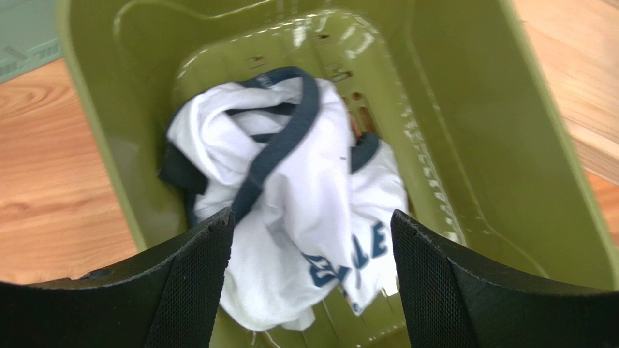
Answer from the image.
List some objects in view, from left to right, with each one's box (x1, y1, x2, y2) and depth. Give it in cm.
1. wooden board: [0, 60, 137, 283]; 32.1 cm
2. olive green plastic bin: [57, 0, 619, 348]; 28.0 cm
3. white cloth: [167, 68, 407, 331]; 19.4 cm
4. wooden board: [513, 0, 619, 184]; 40.6 cm

